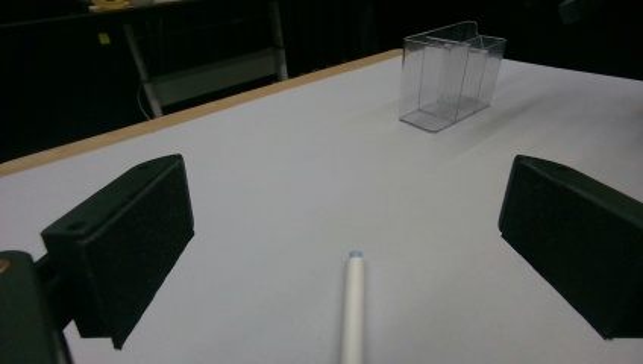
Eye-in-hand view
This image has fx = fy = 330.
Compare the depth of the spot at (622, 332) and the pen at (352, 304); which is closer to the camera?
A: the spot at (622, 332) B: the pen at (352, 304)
A
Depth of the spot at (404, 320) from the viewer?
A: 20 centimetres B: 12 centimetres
A
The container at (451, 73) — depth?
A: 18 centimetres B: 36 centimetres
B
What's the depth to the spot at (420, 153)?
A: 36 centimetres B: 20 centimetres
A
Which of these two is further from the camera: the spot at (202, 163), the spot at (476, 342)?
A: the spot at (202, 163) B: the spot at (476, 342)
A
